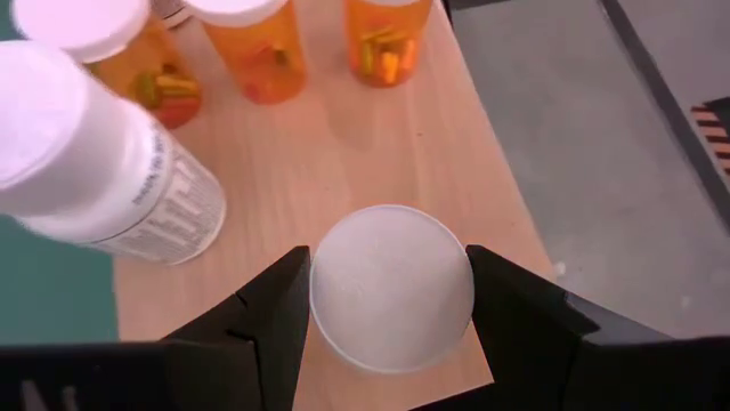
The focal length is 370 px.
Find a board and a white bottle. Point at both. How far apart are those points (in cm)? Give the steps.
Board: pixel (343, 161), depth ≈ 18.8 cm
White bottle: pixel (108, 171), depth ≈ 10.2 cm
Offset across the image ≈ 6.2 cm
Depth offset = 18.8 - 10.2 = 8.6 cm
Distance = √(offset across the image² + depth offset²) = √(6.2² + 8.6²) = 10.6 cm
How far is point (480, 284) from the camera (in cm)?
9.7
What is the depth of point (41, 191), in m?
0.091
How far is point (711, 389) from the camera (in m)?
0.042
